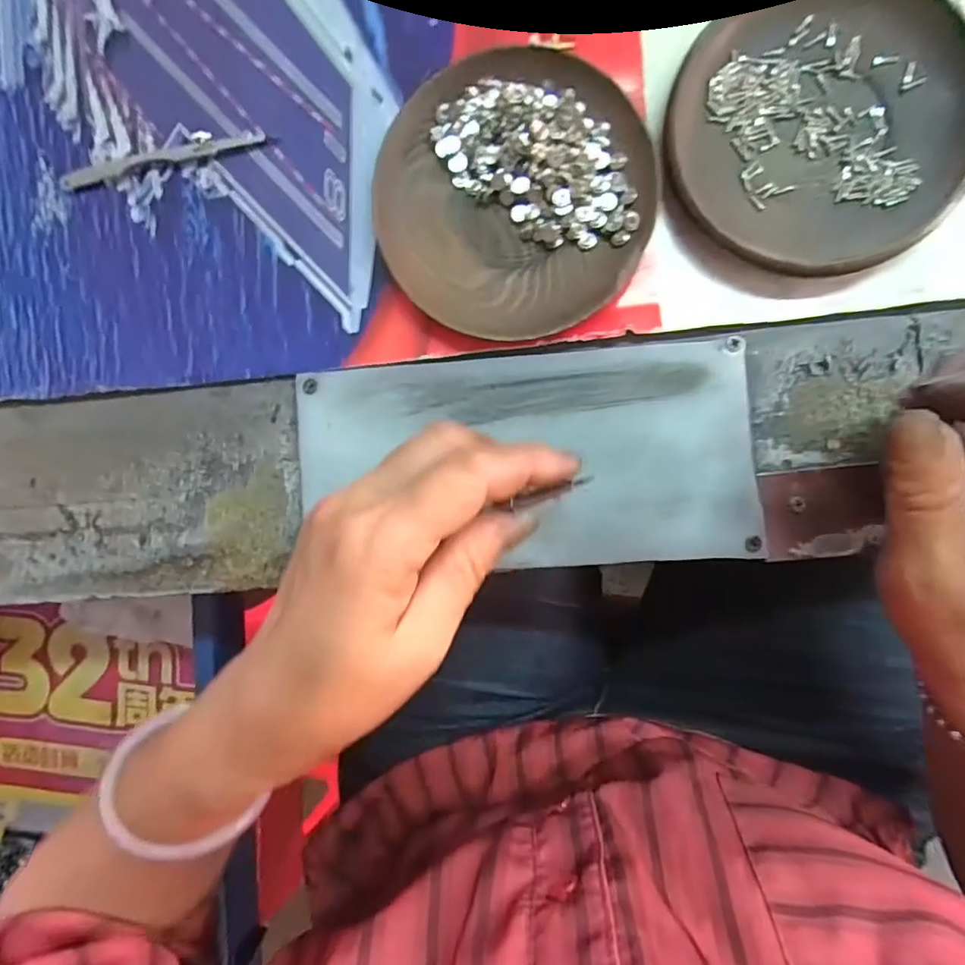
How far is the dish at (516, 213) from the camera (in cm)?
23.0
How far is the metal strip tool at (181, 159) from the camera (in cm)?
25.5
